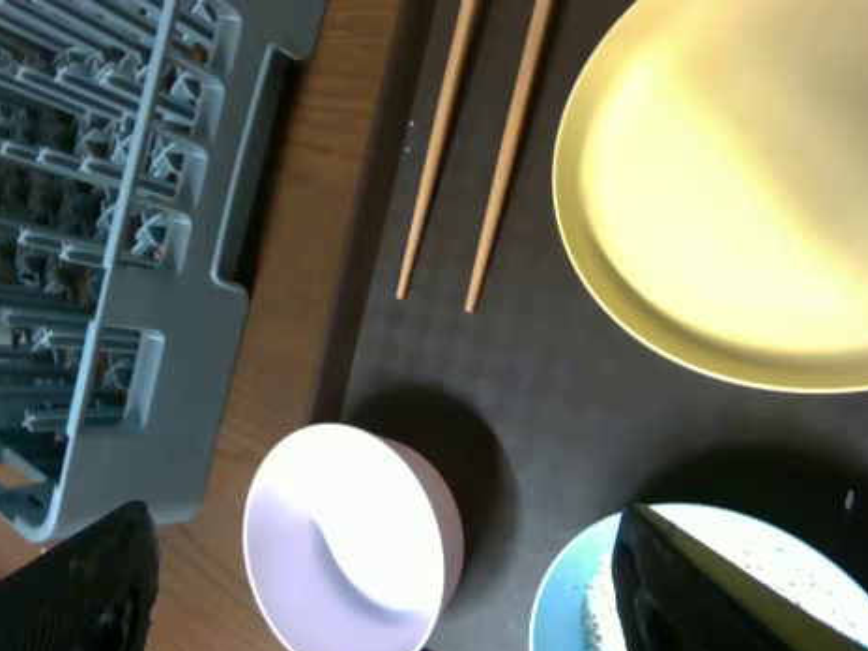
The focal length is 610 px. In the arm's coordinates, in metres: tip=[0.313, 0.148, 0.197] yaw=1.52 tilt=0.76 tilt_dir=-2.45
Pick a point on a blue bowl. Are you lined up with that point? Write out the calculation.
Blue bowl: at (723, 526)
Where the gripper would land, going straight down: (630, 457)
Error right in the picture ≈ 0.038 m
Error up in the picture ≈ -0.018 m
Picture right, in the arm's axes = (cos(yaw), sin(yaw)) = (cos(1.52), sin(1.52)) = (0.051, 0.999)
Picture up, in the arm's axes = (-sin(yaw), cos(yaw)) = (-0.999, 0.051)
Move = error right * picture right + error up * picture up = 0.038 * (0.051, 0.999) + (-0.018) * (-0.999, 0.051) = (0.020, 0.037) m
New position = tip + move = (0.313, 0.148) + (0.020, 0.037) = (0.333, 0.185) m
Distance to move = sqrt(0.020^2 + 0.037^2) = 0.042 m
Lined up (within 0.02 m)? 0.042 >= 0.02, so no
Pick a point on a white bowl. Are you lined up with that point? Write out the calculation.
White bowl: at (352, 526)
Where the gripper would land, going straight down: (630, 457)
Error right in the picture ≈ -0.145 m
Error up in the picture ≈ -0.045 m
Picture right, in the arm's axes = (cos(yaw), sin(yaw)) = (cos(1.52), sin(1.52)) = (0.051, 0.999)
Picture up, in the arm's axes = (-sin(yaw), cos(yaw)) = (-0.999, 0.051)
Move = error right * picture right + error up * picture up = -0.145 * (0.051, 0.999) + (-0.045) * (-0.999, 0.051) = (0.038, -0.147) m
New position = tip + move = (0.313, 0.148) + (0.038, -0.147) = (0.351, 0.001) m
Distance to move = sqrt(0.038^2 + (-0.147)^2) = 0.152 m
Lined up (within 0.02 m)? 0.152 >= 0.02, so no
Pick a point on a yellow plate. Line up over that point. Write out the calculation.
Yellow plate: at (767, 152)
Where the gripper would land, going straight down: (630, 457)
Error right in the picture ≈ 0.058 m
Error up in the picture ≈ 0.124 m
Picture right, in the arm's axes = (cos(yaw), sin(yaw)) = (cos(1.52), sin(1.52)) = (0.051, 0.999)
Picture up, in the arm's axes = (-sin(yaw), cos(yaw)) = (-0.999, 0.051)
Move = error right * picture right + error up * picture up = 0.058 * (0.051, 0.999) + 0.124 * (-0.999, 0.051) = (-0.121, 0.064) m
New position = tip + move = (0.313, 0.148) + (-0.121, 0.064) = (0.192, 0.212) m
Distance to move = sqrt((-0.121)^2 + 0.064^2) = 0.137 m
Already lined up (within 0.02 m)? 0.137 >= 0.02, so no
